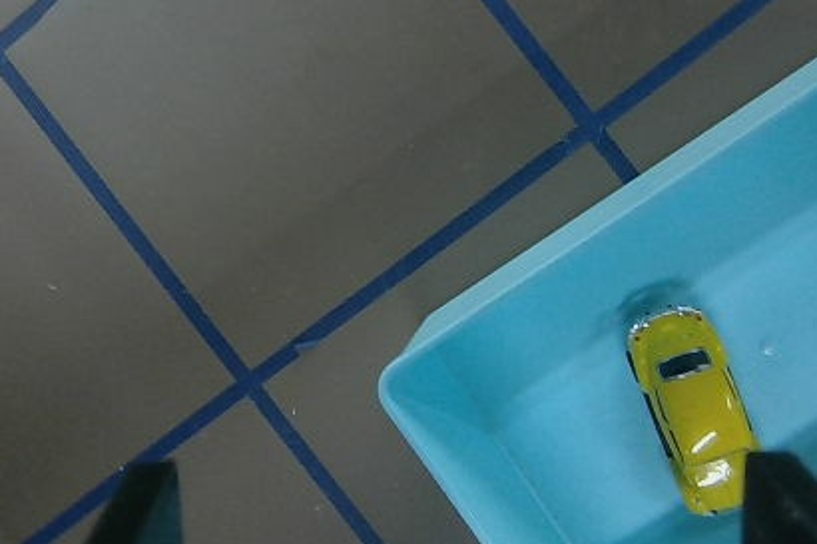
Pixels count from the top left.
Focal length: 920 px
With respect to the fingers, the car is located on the right.
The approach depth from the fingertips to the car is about 30cm.
